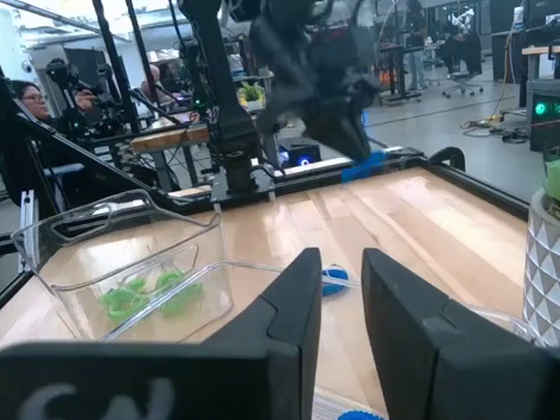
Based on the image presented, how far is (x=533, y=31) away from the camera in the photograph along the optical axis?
3115mm

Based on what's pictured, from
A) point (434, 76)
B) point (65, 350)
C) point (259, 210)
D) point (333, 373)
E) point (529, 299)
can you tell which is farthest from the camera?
point (434, 76)

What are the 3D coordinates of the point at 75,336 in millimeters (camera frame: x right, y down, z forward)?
(-233, 144, 449)

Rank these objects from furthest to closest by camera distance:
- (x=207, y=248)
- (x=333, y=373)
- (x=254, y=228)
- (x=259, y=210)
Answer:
(x=259, y=210) → (x=254, y=228) → (x=207, y=248) → (x=333, y=373)

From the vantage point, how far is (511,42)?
11.542 ft

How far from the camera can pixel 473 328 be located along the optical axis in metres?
0.061

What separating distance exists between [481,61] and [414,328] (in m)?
5.091

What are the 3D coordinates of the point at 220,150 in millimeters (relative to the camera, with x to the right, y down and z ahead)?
(-111, -112, 728)

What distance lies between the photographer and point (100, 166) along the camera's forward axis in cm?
79.0

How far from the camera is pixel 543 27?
2.966 metres

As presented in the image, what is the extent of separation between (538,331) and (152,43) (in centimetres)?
296.0

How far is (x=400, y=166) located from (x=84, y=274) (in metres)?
0.633

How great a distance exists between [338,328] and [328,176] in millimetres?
482

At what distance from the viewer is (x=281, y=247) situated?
0.571 m

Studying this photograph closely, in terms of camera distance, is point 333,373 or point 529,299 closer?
point 529,299

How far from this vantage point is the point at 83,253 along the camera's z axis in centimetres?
65.4

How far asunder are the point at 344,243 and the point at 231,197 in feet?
0.989

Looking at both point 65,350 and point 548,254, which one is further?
point 548,254

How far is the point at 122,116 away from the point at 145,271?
2364 mm

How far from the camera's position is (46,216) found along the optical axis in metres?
0.789

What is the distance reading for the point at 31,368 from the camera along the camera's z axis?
3.6 centimetres

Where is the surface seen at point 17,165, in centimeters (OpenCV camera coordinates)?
(-48.7, -8.3, 74.0)

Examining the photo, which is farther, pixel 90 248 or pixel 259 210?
pixel 259 210
